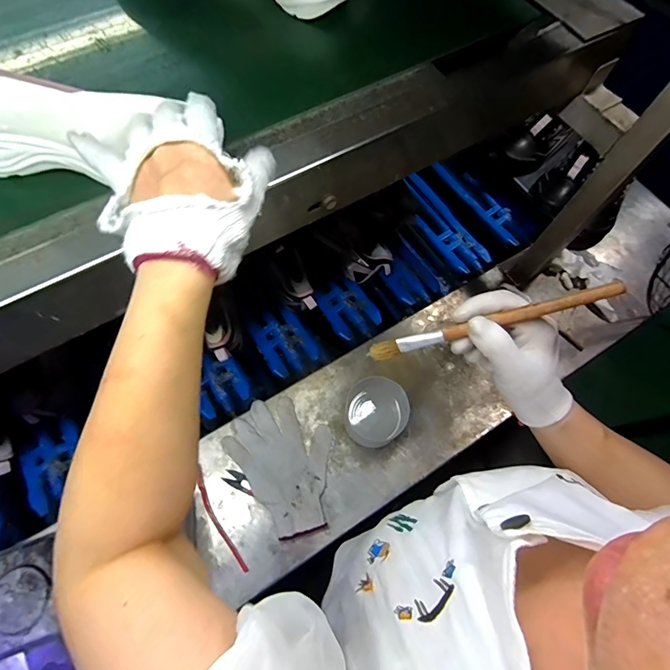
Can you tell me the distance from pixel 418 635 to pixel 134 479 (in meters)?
0.183

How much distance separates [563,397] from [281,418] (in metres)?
0.427

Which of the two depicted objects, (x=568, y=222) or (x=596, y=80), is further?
(x=568, y=222)

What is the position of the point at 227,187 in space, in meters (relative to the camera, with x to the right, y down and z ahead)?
(-0.080, -0.109, 0.290)

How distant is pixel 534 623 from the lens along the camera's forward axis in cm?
20.3

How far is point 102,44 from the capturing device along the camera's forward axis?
0.413 metres

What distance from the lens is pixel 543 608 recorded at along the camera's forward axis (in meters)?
0.208

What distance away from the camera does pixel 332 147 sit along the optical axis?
0.364 metres

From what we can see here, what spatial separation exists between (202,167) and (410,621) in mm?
318

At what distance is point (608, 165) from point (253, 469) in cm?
67.1

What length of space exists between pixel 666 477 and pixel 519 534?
230 millimetres

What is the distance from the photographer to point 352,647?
0.242 meters

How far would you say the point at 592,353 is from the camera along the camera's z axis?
2.272 ft

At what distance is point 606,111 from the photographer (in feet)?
1.691

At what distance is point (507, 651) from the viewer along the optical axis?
0.180 metres

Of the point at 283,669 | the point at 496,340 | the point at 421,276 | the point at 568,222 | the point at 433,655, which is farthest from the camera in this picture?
the point at 421,276

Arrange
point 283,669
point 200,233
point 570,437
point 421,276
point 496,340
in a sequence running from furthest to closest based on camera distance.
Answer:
point 421,276
point 570,437
point 496,340
point 200,233
point 283,669

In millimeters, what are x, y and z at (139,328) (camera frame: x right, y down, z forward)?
(-127, -4, 256)

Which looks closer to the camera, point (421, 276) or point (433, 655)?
point (433, 655)

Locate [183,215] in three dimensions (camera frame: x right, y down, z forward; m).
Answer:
(-0.102, -0.081, 0.264)

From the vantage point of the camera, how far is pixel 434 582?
0.241 m

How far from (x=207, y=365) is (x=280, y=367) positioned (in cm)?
12.9

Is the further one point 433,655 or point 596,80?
point 596,80
